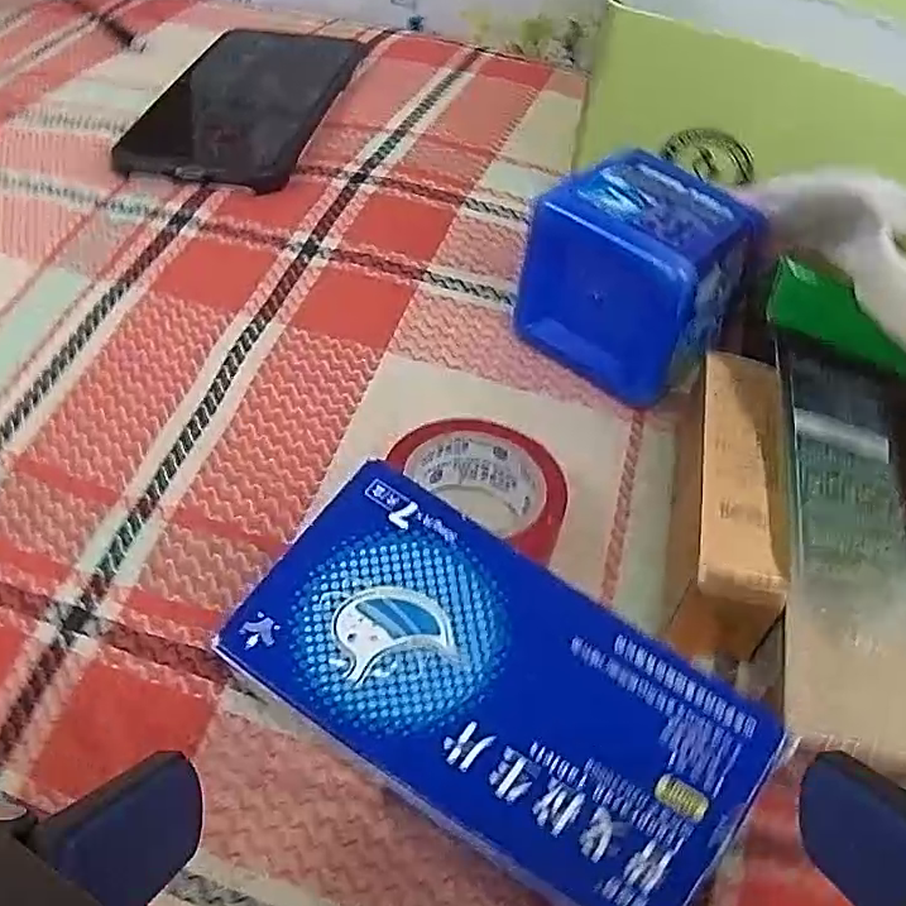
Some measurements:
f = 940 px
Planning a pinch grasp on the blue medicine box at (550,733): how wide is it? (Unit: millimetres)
Roughly 55 mm

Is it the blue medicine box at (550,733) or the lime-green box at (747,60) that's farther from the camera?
The lime-green box

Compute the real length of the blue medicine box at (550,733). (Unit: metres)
Roughly 0.108 m

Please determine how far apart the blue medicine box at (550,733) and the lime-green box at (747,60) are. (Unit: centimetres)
Roughly 23.3 cm

